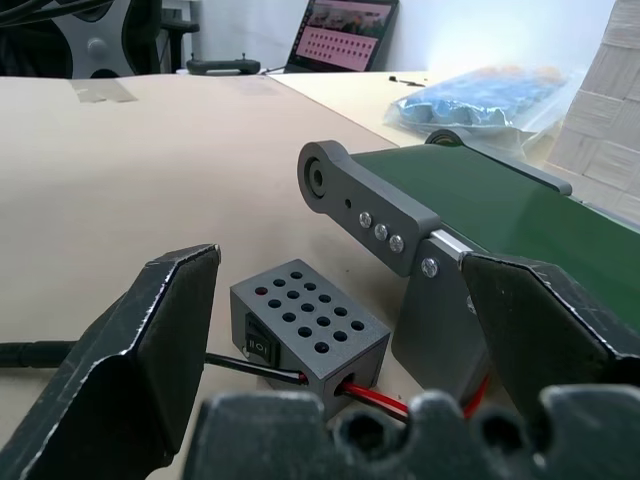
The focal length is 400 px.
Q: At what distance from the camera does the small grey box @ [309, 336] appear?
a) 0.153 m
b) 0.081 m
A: a) 0.153 m
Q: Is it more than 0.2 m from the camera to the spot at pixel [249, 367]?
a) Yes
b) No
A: b) No
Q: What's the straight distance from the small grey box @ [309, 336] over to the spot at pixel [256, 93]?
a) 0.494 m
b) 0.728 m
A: a) 0.494 m
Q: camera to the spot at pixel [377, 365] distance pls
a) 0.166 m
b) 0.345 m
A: a) 0.166 m
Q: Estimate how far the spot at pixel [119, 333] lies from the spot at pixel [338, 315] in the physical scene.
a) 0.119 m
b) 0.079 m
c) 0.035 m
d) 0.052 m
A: a) 0.119 m
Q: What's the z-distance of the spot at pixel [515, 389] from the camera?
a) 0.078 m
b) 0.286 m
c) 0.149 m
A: a) 0.078 m
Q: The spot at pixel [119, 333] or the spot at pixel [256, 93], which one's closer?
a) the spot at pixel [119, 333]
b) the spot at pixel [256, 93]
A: a) the spot at pixel [119, 333]
